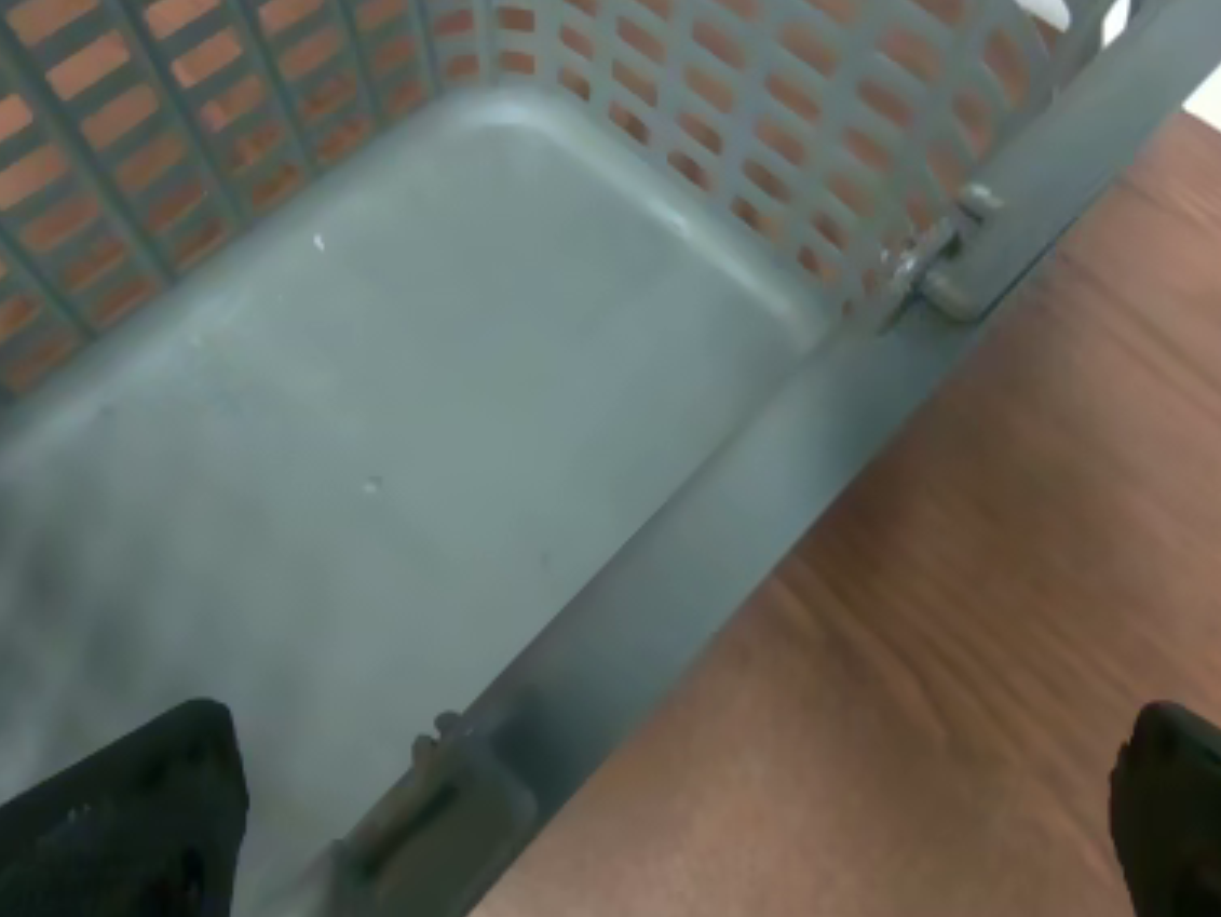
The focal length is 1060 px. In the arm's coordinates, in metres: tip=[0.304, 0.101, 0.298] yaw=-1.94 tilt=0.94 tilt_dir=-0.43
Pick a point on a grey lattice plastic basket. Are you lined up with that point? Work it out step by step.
Grey lattice plastic basket: pixel (380, 387)
Where the gripper would land if lowered vertically: (589, 890)
Gap right in the picture ~ -0.093 m
Gap up in the picture ~ 0.180 m
Picture right, in the arm's axes = (cos(yaw), sin(yaw)) = (cos(-1.94), sin(-1.94)) = (-0.361, -0.933)
Picture up, in the arm's axes = (-sin(yaw), cos(yaw)) = (0.933, -0.361)
Move = gap right * picture right + gap up * picture up = -0.093 * (-0.361, -0.933) + 0.180 * (0.933, -0.361) = (0.202, 0.022) m
New position = tip + move = (0.304, 0.101) + (0.202, 0.022) = (0.506, 0.123) m
Length of the move = sqrt(0.202**2 + 0.022**2) = 0.203 m
Lined up (within 0.02 m)? 0.203 >= 0.02, so no
